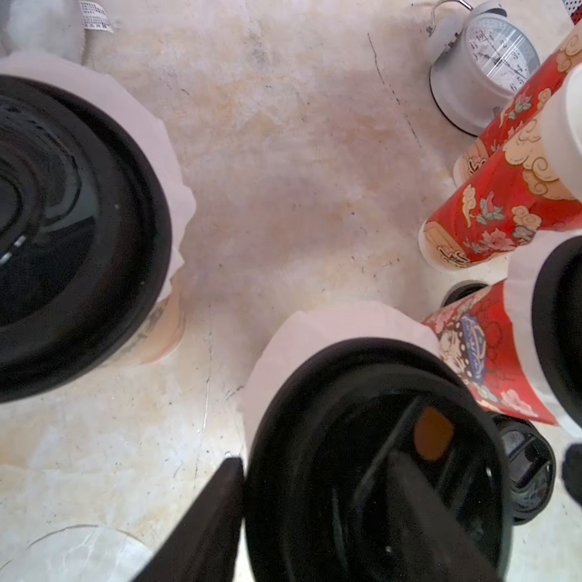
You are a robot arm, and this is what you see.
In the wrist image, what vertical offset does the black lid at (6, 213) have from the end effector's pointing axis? 66mm up
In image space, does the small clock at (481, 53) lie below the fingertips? no
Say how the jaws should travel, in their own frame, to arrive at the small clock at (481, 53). 181mm right; 139mm up; 358mm forward
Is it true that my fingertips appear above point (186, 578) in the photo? yes
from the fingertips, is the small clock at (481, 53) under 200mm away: no
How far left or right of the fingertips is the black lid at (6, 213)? 78mm left
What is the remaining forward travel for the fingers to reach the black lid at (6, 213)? 20mm
